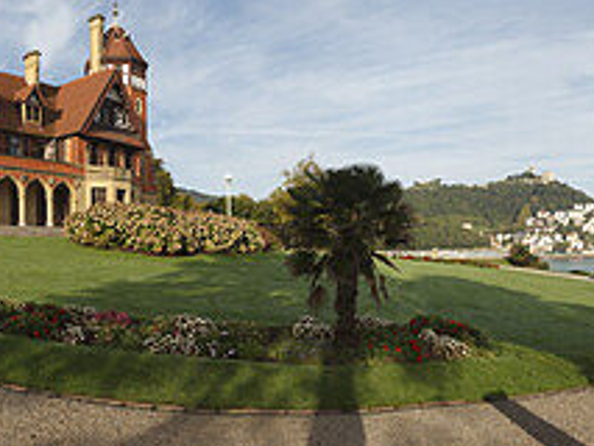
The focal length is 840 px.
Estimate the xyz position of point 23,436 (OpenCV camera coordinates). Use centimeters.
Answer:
(-250, 213, 837)

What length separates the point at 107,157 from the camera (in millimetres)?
49860

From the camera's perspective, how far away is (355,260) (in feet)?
47.6

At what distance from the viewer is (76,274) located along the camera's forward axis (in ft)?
69.3

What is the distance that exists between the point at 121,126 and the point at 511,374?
127 feet

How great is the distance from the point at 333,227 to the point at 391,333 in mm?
2134

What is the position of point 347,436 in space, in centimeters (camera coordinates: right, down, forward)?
(39, 228, 1046)

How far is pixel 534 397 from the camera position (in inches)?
553

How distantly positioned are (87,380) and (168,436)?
201 cm

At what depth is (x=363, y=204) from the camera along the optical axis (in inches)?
581

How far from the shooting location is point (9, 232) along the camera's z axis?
35.3 meters

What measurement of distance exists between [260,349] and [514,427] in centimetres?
311

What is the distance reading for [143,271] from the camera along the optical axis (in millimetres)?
22584

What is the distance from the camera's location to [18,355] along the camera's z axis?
36.8 ft

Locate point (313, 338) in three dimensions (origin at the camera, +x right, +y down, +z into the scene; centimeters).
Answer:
(8, 172, 1451)

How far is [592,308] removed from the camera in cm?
2648
